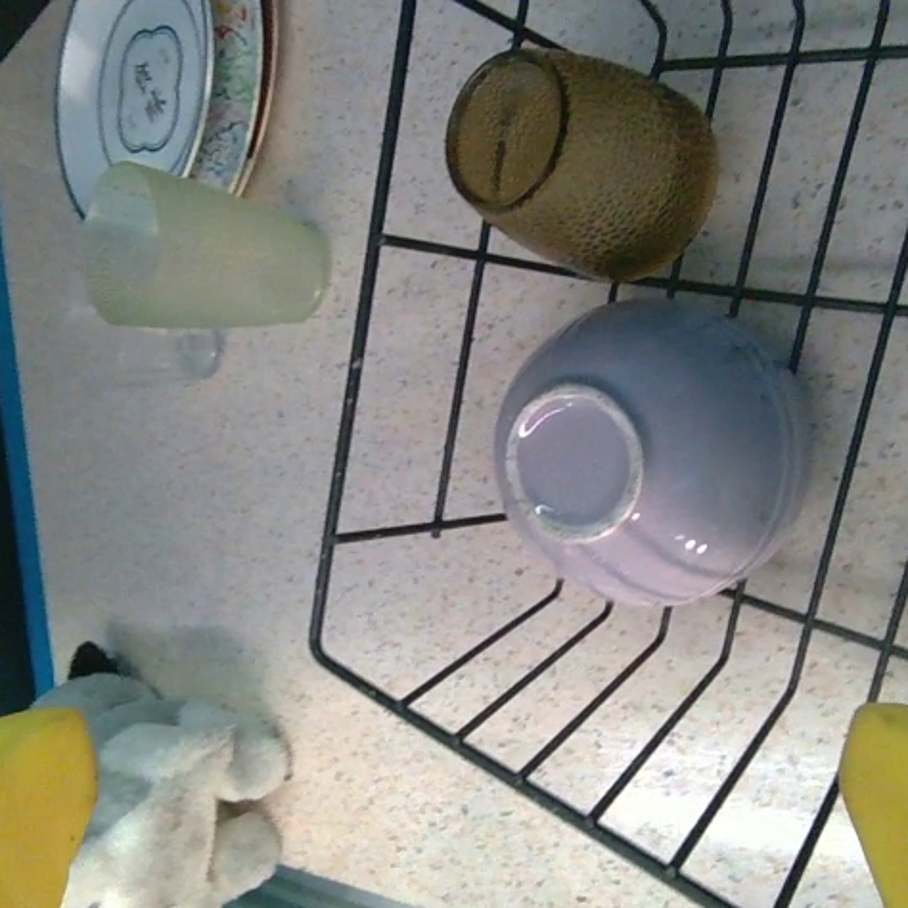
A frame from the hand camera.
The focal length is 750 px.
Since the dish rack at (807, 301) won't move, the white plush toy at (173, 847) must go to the right in the image to meet it.
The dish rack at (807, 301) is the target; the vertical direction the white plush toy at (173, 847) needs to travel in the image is up.
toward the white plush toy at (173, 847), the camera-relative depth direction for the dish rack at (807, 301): farther
